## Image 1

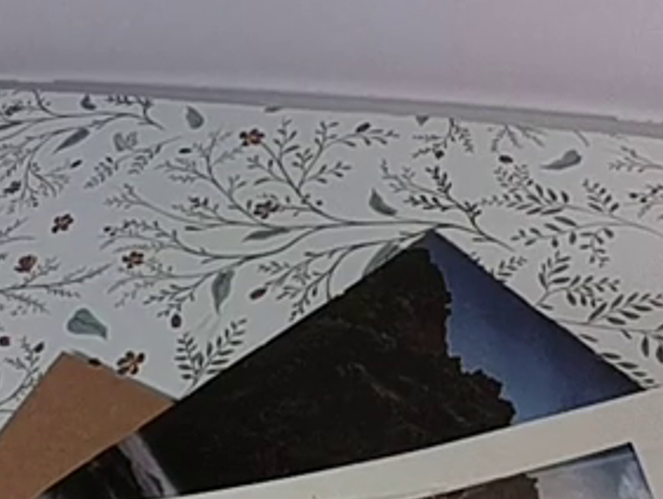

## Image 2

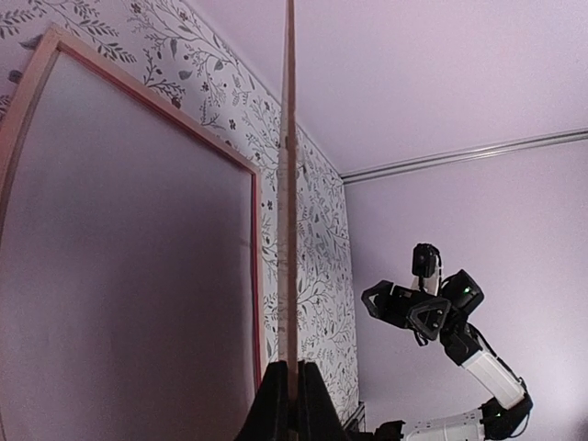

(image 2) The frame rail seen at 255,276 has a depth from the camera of 0.409 metres.
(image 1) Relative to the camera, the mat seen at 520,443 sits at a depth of 0.367 metres.
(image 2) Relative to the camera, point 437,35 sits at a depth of 0.464 metres.
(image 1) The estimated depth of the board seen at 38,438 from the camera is 0.412 metres.
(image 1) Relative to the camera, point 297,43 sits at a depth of 0.569 metres.
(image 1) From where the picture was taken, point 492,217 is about 0.470 metres away.
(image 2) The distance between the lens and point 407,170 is 0.962 metres.
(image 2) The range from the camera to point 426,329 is 0.408 metres.
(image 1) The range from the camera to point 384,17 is 0.528 metres.
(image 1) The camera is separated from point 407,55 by 0.547 metres.
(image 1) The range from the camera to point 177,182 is 0.543 metres.
